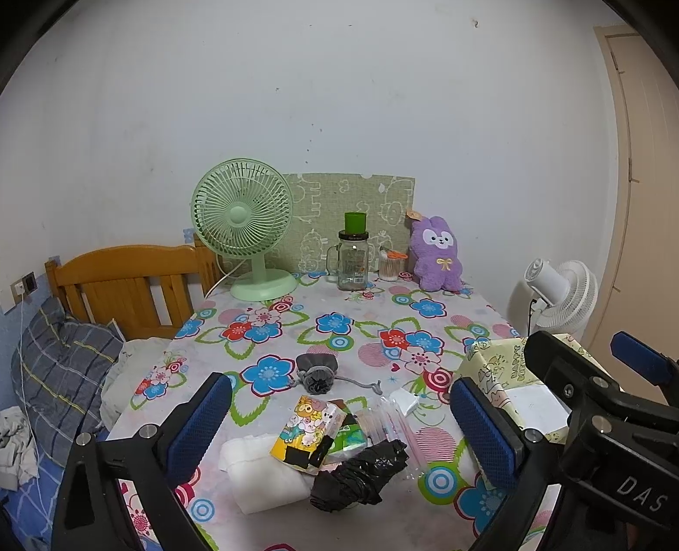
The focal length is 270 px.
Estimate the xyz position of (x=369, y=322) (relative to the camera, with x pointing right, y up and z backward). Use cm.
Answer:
(5.8, -9.1, -51.6)

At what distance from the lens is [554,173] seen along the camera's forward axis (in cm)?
69.0

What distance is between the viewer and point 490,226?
0.761 m

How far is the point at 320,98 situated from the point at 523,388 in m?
0.786

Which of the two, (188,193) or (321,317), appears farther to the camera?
(188,193)

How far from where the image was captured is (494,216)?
2.457 ft

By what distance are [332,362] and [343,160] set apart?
0.540 metres

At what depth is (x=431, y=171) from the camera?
69.8cm

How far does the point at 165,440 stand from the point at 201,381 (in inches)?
13.39

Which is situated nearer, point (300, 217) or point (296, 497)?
point (296, 497)

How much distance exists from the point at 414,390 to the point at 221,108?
2.670 ft

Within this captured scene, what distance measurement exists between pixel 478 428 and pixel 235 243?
526 millimetres

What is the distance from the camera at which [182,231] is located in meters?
0.703

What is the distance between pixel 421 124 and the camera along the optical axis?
2.122 feet

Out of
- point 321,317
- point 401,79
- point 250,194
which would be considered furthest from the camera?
point 401,79

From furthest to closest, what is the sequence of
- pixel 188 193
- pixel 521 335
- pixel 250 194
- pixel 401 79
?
pixel 521 335 > pixel 188 193 > pixel 401 79 > pixel 250 194

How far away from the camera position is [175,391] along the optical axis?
1.041 feet

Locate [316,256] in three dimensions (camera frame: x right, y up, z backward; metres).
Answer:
(-0.067, 0.054, -0.771)

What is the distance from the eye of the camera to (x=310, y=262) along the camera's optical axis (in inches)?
30.53

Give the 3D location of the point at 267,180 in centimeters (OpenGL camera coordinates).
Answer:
(-13.8, 18.6, -48.5)

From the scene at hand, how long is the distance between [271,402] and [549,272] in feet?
2.728

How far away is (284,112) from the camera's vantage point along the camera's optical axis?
0.618 metres

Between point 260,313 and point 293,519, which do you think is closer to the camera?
point 293,519
